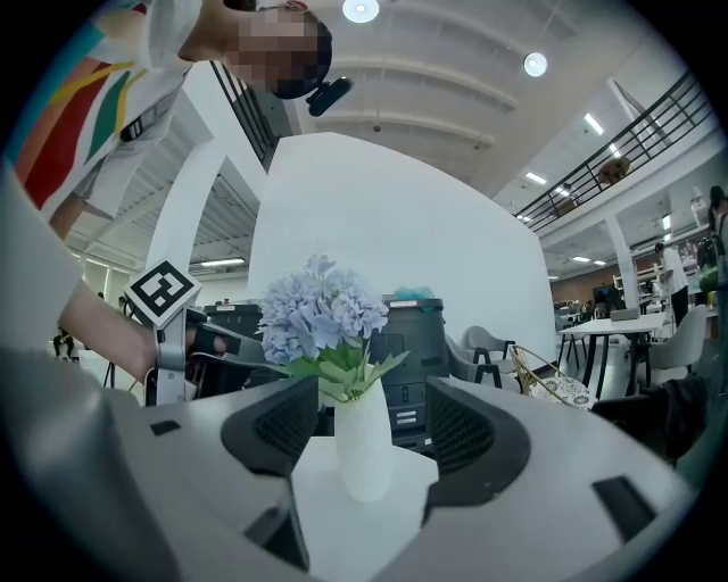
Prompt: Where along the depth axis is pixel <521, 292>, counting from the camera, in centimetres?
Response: Depth: 175.4 cm.

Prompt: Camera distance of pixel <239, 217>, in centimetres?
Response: Pixel <239, 217> sits about 228.2 cm away.

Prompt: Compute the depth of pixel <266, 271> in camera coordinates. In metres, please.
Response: I'd estimate 1.578 m.

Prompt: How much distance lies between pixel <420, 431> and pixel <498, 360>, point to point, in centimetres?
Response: It's about 119.5 cm.

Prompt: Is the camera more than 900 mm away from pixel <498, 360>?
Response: Yes.

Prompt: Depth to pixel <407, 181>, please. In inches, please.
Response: The camera is 74.2 in from pixel <407, 181>.

